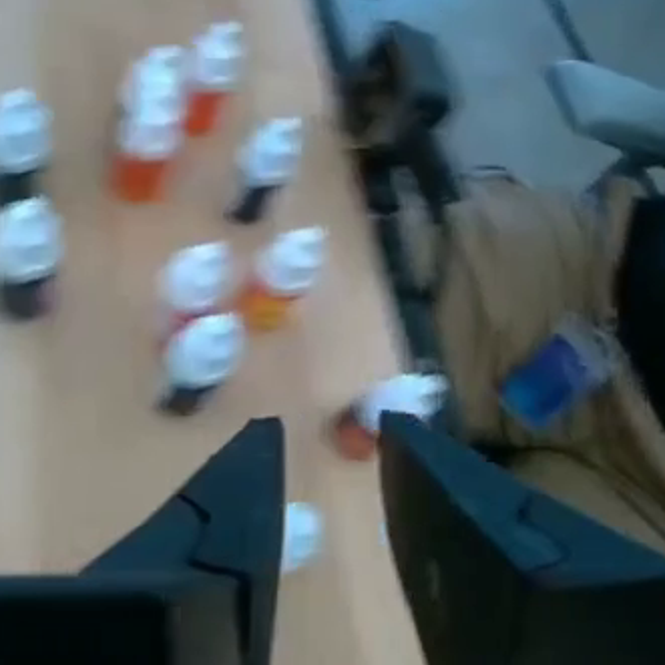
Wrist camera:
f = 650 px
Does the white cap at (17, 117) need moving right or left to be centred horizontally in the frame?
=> Right.
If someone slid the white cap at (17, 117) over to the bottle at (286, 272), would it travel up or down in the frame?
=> Down.
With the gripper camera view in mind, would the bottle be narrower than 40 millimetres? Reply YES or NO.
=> YES.
